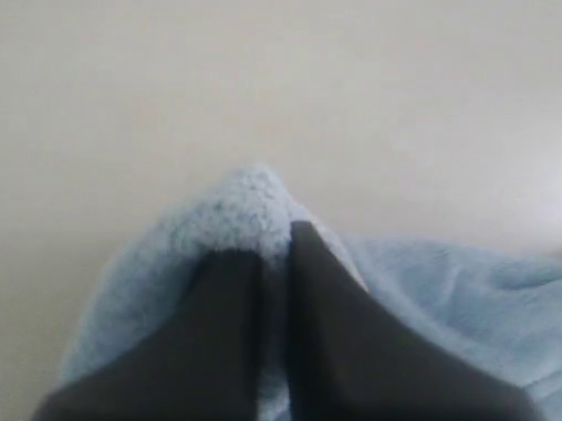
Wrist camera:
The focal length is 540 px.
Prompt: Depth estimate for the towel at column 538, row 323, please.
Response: around 25.2 cm

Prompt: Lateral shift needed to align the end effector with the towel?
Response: 12.0 cm to the right

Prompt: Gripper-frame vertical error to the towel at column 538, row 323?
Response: 9.4 cm down

